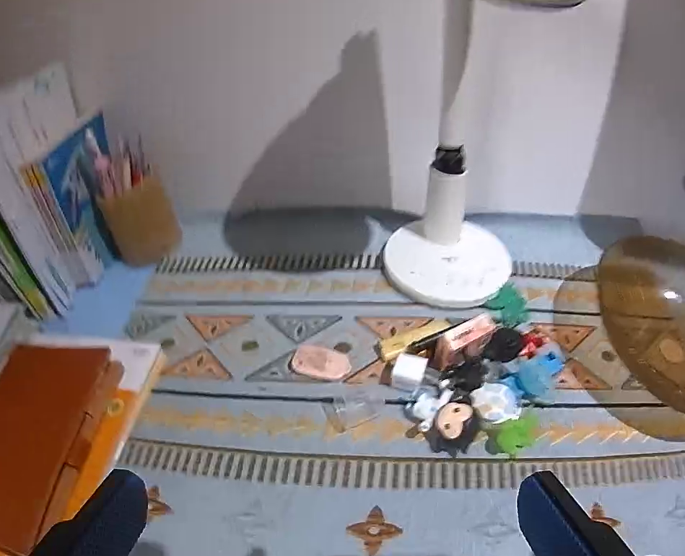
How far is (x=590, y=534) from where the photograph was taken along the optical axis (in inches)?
2.77

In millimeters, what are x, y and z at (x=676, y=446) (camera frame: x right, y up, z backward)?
(347, -156, -335)

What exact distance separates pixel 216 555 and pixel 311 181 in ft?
1.57

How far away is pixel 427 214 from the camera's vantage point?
545 millimetres

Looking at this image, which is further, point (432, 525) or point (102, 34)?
point (102, 34)

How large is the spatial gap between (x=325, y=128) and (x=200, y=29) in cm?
21.0

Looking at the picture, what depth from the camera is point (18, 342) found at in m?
0.43

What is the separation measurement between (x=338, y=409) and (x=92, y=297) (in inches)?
14.98

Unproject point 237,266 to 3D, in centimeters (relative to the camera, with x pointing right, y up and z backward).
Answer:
(-13.4, 1.7, -56.3)

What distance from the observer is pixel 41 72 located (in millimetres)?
439

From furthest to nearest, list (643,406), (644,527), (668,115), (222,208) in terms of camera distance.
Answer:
1. (222,208)
2. (668,115)
3. (643,406)
4. (644,527)

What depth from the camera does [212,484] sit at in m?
0.34

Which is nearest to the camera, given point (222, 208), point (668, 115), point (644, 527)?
point (644, 527)

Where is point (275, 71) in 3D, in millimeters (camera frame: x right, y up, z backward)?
(-80, 261, -509)

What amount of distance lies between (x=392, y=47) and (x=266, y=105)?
0.574ft

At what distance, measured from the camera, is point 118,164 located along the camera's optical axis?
502mm

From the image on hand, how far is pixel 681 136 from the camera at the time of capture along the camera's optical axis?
18.34 inches

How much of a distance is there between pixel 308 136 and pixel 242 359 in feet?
1.00

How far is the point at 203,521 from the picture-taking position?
31.3 centimetres

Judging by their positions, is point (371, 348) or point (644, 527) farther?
point (371, 348)

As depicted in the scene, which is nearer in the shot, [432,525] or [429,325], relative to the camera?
[432,525]

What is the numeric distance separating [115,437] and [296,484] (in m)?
0.18

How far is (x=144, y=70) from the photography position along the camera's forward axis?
1.667 feet
